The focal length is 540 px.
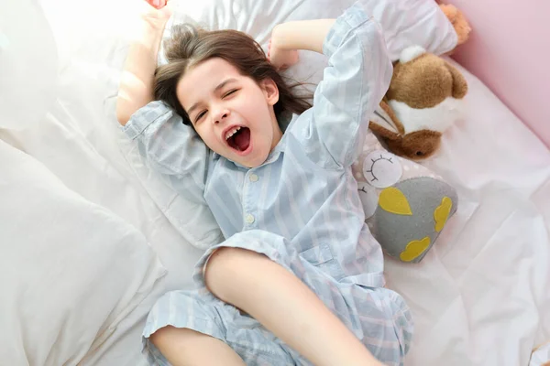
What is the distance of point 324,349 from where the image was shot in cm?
75

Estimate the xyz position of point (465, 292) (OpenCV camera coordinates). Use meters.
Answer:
(0.38, 0.22, 1.07)

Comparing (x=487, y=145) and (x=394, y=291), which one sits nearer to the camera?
(x=394, y=291)

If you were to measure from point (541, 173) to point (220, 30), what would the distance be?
758 millimetres

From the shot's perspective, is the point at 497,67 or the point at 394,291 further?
the point at 497,67

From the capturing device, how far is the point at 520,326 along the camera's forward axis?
3.36 feet

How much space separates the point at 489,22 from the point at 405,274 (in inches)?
24.6

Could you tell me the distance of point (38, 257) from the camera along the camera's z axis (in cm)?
82

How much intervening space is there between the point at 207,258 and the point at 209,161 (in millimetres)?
249

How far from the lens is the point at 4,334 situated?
768 mm

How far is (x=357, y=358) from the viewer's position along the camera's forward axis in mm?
725

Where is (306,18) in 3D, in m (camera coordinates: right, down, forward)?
(0.07, -0.36, 1.17)

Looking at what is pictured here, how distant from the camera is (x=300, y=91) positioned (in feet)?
3.76

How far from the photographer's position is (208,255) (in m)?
0.87

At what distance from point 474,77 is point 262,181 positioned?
635mm

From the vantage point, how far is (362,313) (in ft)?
2.87

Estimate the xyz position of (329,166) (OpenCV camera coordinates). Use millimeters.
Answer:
(98, -31, 966)

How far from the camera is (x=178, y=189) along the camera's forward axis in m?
1.04

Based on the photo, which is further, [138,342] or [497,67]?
[497,67]

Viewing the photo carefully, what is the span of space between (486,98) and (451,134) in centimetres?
15

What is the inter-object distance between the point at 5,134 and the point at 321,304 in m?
0.64
